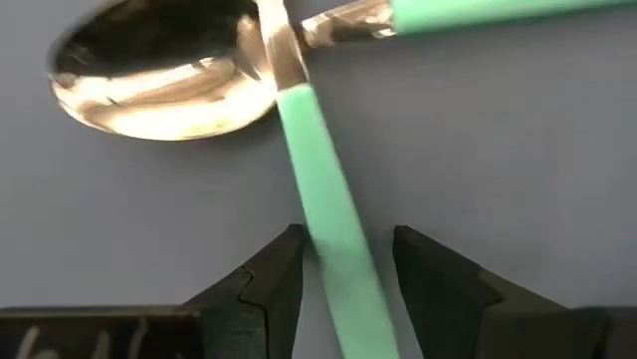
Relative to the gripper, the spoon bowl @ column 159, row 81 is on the left.
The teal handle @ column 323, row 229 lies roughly 1.8 cm from the fingertips.
